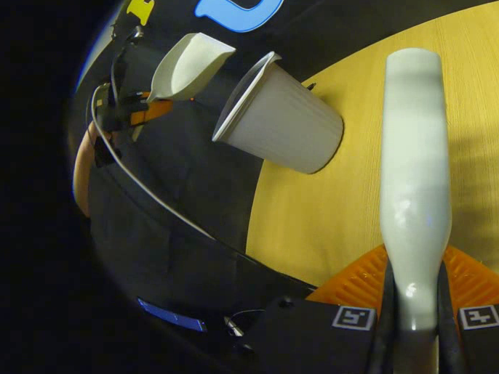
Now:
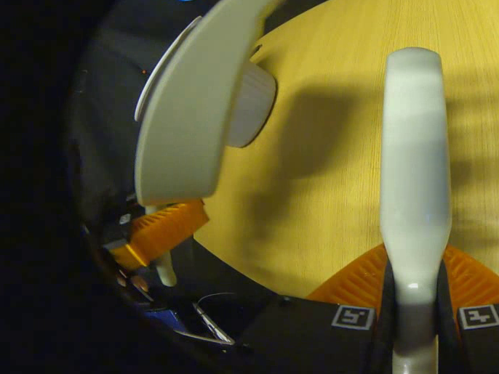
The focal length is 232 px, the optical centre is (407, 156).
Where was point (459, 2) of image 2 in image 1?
[491, 46]
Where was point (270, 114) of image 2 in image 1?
[338, 147]
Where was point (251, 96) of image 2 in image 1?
[324, 127]
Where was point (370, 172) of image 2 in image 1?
hidden
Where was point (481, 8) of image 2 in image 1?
out of view
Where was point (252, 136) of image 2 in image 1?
[323, 161]
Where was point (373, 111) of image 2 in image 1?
hidden
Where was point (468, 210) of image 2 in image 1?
out of view
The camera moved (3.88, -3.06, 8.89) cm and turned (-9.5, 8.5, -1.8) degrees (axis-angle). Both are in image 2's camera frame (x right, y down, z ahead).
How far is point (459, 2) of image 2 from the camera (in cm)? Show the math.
Match in image 1: (491, 46)
Lens distortion: too large to triangulate
Depth by eye: about 31.2 cm
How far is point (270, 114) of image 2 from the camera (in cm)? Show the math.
Match in image 1: (338, 147)
Lens distortion: too large to triangulate
Depth by eye: about 39.1 cm
